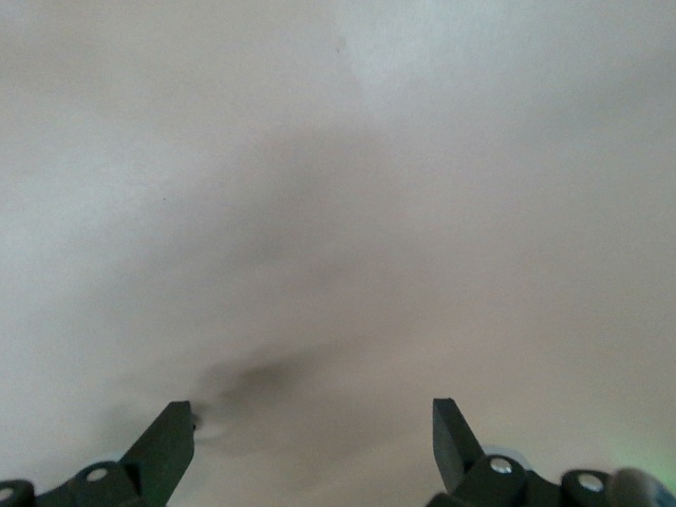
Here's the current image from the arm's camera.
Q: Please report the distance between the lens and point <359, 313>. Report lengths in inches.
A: About 20 inches from the camera.
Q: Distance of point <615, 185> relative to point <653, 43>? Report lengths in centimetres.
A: Just about 14 centimetres.
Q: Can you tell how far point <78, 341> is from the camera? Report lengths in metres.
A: Around 0.54 metres.
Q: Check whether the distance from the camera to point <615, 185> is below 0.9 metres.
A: yes
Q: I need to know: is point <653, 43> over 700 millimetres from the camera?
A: no
